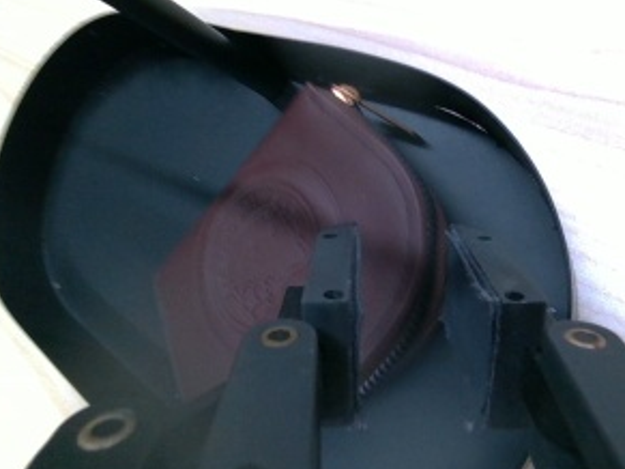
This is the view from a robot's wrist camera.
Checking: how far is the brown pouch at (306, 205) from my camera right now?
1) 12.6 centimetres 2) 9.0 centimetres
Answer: 1)
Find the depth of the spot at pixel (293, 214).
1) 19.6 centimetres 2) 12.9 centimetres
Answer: 2)
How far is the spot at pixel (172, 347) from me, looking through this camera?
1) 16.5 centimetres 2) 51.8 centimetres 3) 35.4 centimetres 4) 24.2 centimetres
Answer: 1)
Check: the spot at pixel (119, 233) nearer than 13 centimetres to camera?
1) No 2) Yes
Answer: 1)
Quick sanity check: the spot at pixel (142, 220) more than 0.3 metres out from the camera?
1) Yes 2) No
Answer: 2)
